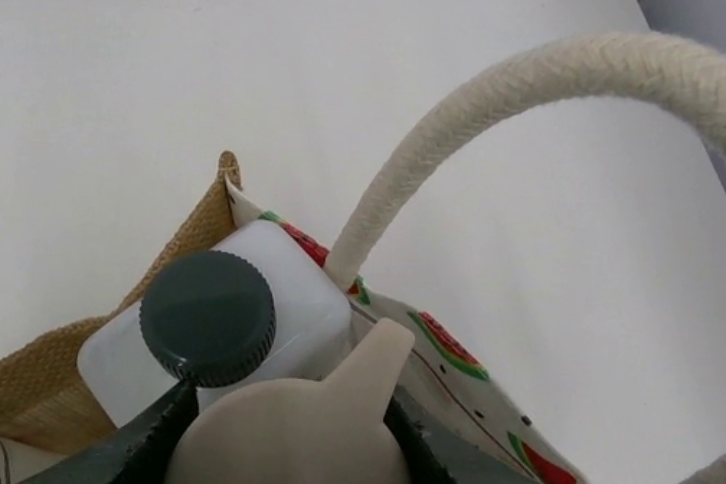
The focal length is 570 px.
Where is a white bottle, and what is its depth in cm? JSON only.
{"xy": [221, 333], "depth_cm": 14.3}
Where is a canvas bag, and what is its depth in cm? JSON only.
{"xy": [669, 72], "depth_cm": 8.0}
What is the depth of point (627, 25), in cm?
42.6
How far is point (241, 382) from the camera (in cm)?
14.9
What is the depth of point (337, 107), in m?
0.39
